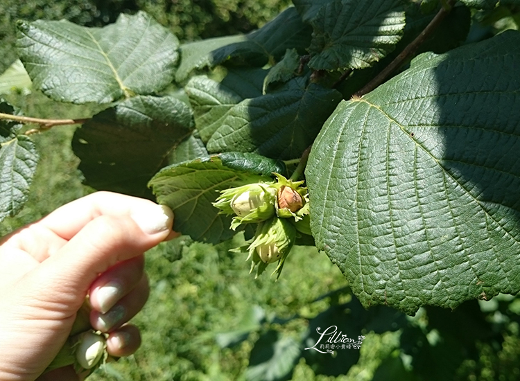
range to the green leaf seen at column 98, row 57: 31.5 cm.
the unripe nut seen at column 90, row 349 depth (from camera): 29.3 cm.
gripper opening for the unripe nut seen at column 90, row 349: 1.5 cm.
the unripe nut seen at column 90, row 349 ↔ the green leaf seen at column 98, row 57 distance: 12.3 cm.
